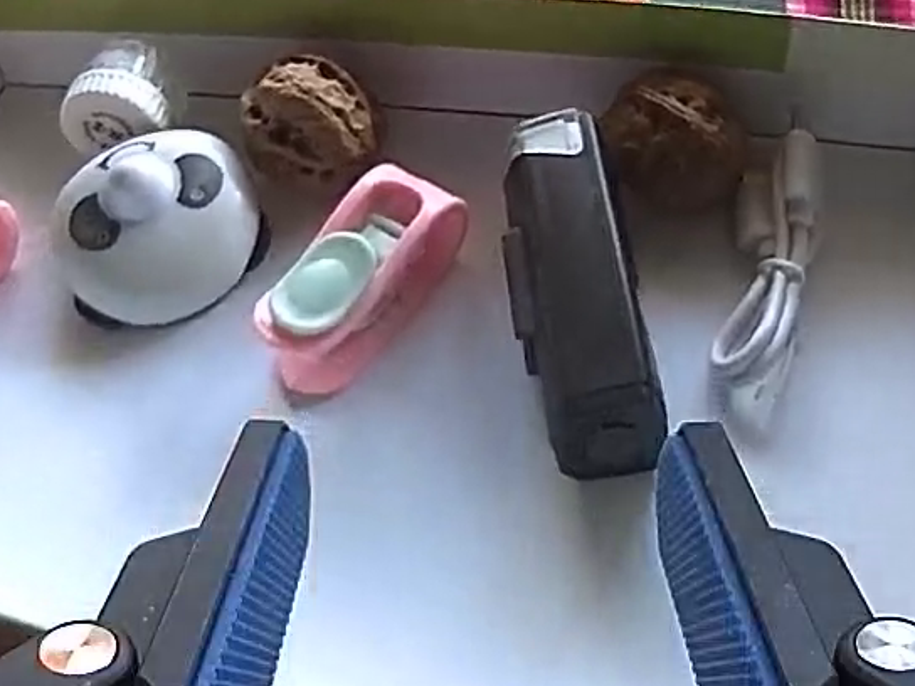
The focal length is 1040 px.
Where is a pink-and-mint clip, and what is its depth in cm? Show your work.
Position in the image: (374, 264)
Edge pixels: (280, 378), (433, 186)
Size in the image = √((433 - 280)² + (378 - 186)²) = 246 px
Actual size ≈ 4.7 cm
Distance from the camera = focal length · actual size / size in the image = 1040 · 4.7 / 246 = 19.9 cm
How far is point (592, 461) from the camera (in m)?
0.17
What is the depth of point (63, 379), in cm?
19.9
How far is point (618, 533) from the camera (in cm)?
17.0
